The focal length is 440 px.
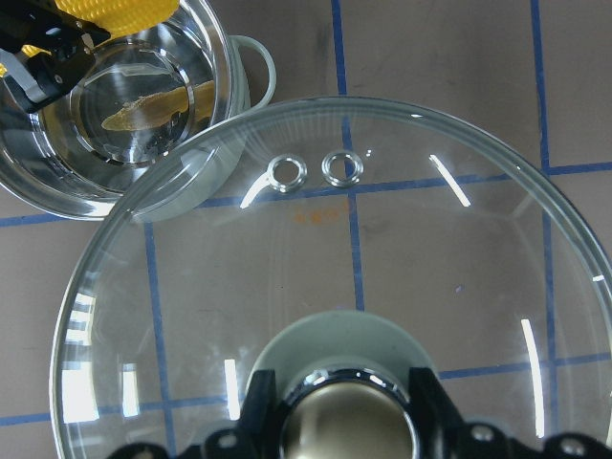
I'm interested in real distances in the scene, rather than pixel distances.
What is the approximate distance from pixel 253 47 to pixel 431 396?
0.347 meters

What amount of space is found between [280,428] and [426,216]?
16.17 inches

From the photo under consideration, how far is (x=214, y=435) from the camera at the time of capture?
0.110 m

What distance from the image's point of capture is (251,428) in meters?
0.116

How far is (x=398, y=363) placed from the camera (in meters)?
0.146

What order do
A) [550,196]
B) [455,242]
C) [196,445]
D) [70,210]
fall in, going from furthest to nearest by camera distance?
[455,242], [70,210], [550,196], [196,445]

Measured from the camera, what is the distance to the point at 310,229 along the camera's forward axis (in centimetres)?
49.2

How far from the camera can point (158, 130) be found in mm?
464

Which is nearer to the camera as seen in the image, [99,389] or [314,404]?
[314,404]

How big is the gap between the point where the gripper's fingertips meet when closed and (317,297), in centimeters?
32.9

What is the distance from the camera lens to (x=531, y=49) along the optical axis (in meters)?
0.518

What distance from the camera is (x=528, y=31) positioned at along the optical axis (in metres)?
0.517

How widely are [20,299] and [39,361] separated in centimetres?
7.7

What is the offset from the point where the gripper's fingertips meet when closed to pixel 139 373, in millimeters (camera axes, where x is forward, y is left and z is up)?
(51, 93, -10)

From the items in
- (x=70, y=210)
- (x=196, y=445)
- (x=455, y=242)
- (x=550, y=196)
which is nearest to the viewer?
(x=196, y=445)

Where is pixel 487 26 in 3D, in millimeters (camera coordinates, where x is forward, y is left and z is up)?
(514, -205, 234)

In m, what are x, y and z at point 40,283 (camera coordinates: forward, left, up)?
(0.515, 0.317, -0.067)

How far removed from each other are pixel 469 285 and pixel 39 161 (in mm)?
465

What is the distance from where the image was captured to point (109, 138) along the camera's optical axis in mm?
462

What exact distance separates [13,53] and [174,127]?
234 mm

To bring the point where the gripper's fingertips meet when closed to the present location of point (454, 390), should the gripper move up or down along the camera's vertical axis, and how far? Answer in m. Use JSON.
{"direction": "down", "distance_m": 0.137}

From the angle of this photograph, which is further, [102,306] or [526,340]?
[526,340]

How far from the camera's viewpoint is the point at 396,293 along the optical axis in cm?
51.7

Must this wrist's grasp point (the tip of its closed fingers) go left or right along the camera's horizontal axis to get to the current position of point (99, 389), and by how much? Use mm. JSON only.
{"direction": "left", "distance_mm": 103}

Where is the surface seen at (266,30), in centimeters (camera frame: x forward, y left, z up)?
(50.4, 5.2, 22.4)

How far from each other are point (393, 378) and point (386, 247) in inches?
14.98

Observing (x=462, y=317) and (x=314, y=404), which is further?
(x=462, y=317)
